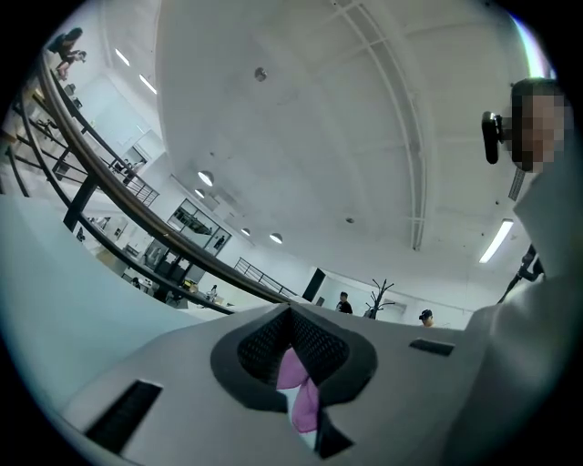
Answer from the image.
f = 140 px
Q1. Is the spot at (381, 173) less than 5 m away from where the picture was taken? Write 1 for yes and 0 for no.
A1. 1

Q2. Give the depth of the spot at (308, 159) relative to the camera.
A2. The spot at (308, 159) has a depth from the camera of 2.79 m.

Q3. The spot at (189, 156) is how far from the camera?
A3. From where the picture was taken, the spot at (189, 156) is about 3.84 m away.

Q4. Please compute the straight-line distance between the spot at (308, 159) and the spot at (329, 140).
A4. Straight-line distance, the spot at (308, 159) to the spot at (329, 140): 0.66 m.

